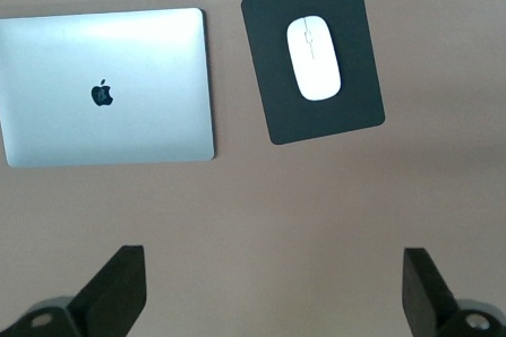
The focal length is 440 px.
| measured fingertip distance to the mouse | 44.3 cm |
